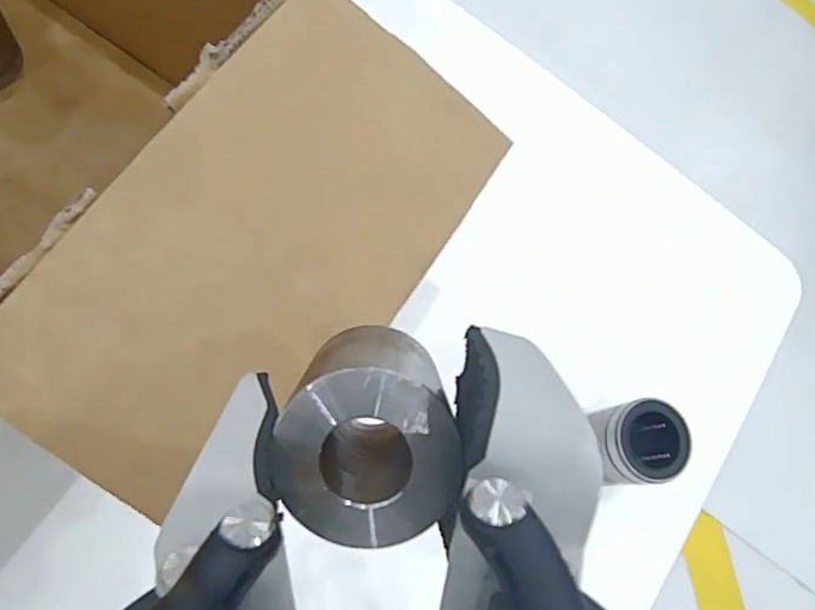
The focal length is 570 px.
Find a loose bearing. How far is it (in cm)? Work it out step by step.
Pixel: (641, 439)
Endpoints: (632, 401), (655, 484)
Apparent size = √((655 − 632)² + (484 − 401)²) = 86 px
Physical size ≈ 5.1 cm
Depth = focal length × physical size / apparent size = 570 × 5.1 / 86 = 33.8 cm
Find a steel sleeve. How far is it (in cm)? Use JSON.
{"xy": [365, 469], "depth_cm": 10.7}
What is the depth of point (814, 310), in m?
1.23
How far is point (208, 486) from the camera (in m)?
0.10
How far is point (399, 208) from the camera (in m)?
0.24
